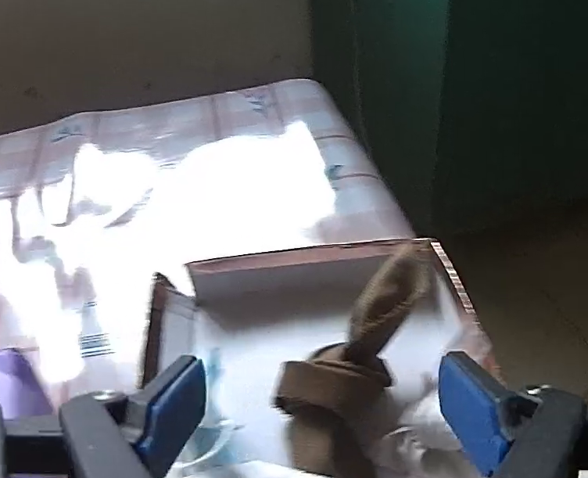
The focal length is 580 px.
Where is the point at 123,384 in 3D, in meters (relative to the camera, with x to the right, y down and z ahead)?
(-0.107, 0.091, 0.347)

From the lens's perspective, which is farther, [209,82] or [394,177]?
[209,82]

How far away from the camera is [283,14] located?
1185 mm

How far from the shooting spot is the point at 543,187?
2.904ft

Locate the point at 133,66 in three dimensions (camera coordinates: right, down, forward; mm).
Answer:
(-341, -360, 1155)

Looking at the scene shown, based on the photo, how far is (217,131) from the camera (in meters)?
0.564

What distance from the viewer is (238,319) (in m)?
0.378

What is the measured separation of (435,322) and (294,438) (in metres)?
0.127

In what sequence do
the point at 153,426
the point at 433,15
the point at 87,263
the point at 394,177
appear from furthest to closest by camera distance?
the point at 394,177 > the point at 433,15 > the point at 87,263 > the point at 153,426

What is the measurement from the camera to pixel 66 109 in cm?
116.0

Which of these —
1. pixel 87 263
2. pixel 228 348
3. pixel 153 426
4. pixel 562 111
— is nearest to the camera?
pixel 153 426

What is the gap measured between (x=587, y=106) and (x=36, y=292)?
797 mm

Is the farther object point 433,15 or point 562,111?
point 562,111

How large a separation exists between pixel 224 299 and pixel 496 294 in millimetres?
675

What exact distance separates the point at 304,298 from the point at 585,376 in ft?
2.039

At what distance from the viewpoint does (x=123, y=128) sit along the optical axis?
584mm

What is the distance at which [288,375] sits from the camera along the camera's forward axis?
289mm

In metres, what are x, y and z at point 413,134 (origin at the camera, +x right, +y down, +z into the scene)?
(0.177, -0.155, 0.846)

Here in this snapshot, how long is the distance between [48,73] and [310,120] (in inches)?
30.82

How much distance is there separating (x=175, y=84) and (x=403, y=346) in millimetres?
1011

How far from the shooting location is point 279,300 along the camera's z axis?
38.4 cm

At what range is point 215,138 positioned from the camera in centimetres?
55.5

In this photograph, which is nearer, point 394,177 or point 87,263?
point 87,263
